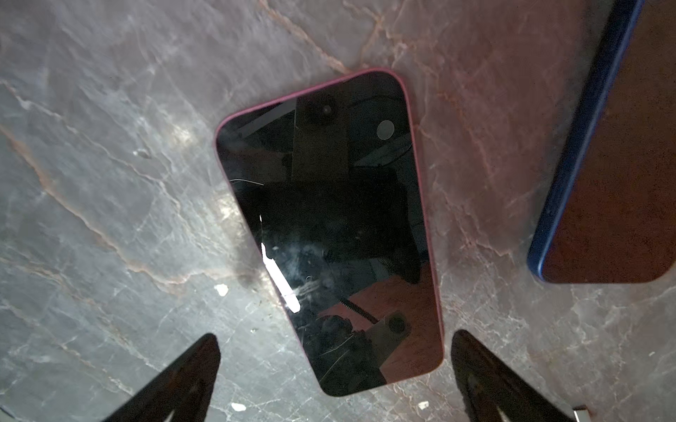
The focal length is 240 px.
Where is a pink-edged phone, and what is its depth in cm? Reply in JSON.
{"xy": [318, 157], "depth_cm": 9.0}
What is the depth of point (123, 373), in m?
0.129
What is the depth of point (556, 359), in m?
0.146
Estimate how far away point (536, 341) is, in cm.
14.0
